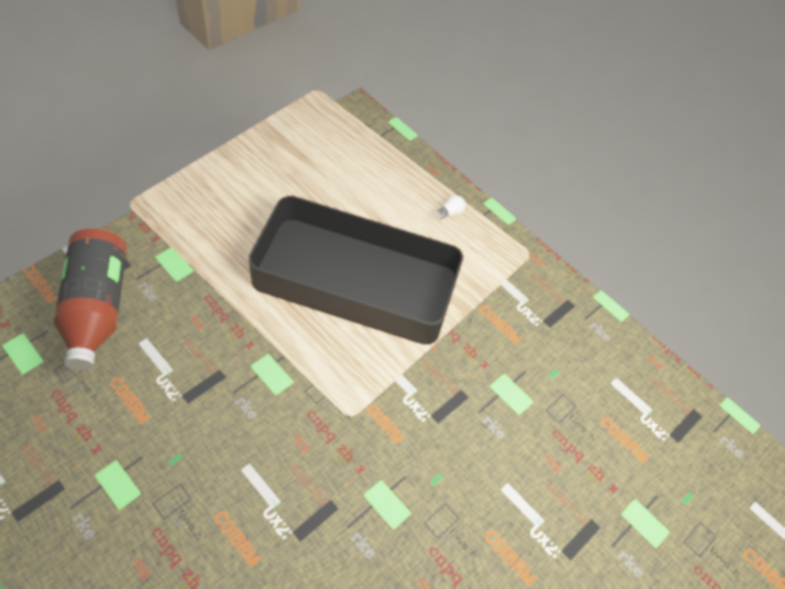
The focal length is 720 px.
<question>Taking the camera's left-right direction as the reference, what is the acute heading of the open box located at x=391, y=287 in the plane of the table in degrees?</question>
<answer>about 17 degrees</answer>
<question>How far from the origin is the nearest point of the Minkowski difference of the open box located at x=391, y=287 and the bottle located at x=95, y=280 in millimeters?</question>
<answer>about 153 mm</answer>
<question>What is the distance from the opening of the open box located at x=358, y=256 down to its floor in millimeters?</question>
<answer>about 49 mm</answer>
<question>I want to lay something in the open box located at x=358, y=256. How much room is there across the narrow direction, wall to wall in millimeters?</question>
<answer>about 122 mm</answer>
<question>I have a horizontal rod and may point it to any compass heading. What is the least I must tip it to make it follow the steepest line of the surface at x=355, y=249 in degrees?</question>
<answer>about 0 degrees</answer>
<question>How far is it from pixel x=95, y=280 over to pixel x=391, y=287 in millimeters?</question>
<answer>about 363 mm</answer>
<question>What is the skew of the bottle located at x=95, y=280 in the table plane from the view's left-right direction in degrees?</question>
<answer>about 85 degrees</answer>
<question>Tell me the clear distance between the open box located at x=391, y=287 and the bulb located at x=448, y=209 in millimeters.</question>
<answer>about 65 mm</answer>
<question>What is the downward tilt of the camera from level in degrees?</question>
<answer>about 57 degrees</answer>
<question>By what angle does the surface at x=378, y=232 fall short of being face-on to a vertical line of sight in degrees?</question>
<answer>about 90 degrees</answer>
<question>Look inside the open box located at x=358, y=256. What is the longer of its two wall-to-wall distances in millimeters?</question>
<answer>about 250 mm</answer>
